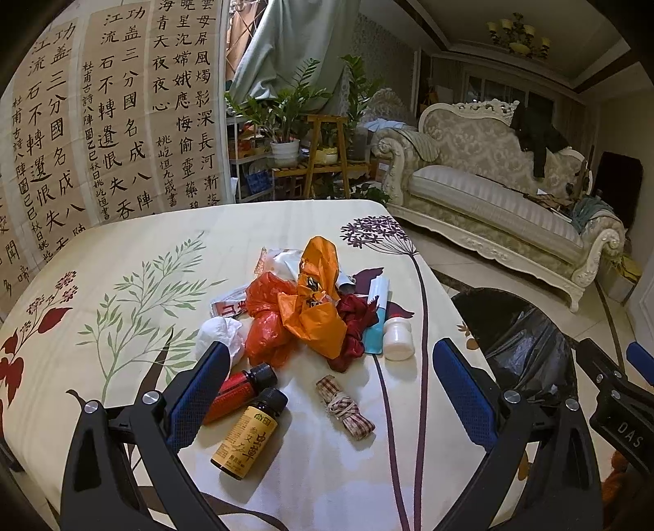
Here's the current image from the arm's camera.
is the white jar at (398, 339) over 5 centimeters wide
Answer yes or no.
No
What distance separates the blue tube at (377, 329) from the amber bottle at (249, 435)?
14.0 centimeters
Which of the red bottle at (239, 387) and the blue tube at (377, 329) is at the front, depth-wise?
The red bottle
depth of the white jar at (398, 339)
19.2 centimeters
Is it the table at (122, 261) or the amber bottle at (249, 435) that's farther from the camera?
The table
